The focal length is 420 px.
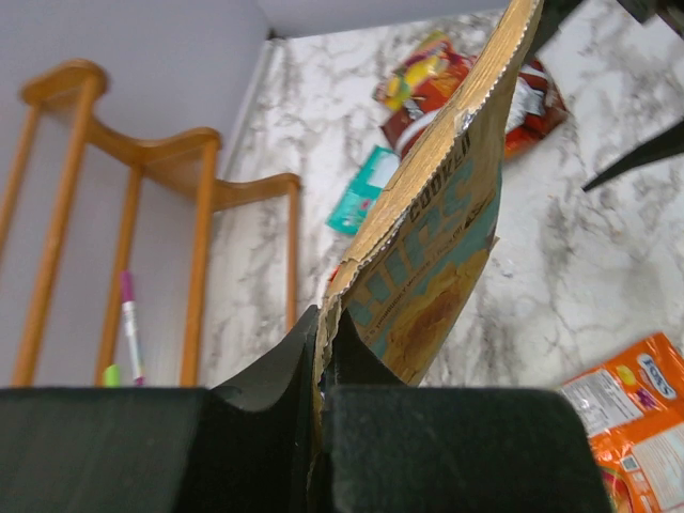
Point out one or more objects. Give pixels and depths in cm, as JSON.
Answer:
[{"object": "pink marker", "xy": [130, 320], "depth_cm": 46.7}]

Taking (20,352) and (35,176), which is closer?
(20,352)

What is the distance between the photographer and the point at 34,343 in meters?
0.322

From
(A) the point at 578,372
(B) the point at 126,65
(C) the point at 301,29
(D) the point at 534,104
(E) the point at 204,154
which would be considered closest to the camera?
(A) the point at 578,372

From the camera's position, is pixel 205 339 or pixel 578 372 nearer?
pixel 578 372

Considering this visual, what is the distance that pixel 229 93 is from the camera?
733 millimetres

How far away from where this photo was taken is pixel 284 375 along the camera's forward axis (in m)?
0.084

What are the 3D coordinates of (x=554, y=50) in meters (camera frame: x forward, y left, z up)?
(0.551, -0.277, 0.281)

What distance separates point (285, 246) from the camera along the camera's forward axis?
0.619 m

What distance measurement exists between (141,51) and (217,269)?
32.5 cm

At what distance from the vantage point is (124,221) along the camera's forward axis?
53.2cm

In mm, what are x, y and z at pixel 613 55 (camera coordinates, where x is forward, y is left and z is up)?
(517, -335, 259)

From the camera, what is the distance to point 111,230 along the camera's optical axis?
533 mm

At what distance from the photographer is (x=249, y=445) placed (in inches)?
1.78

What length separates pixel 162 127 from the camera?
0.621 metres

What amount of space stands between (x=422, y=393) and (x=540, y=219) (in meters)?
0.511

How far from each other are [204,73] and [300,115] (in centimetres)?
17.0

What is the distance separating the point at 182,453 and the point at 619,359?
46.8 centimetres
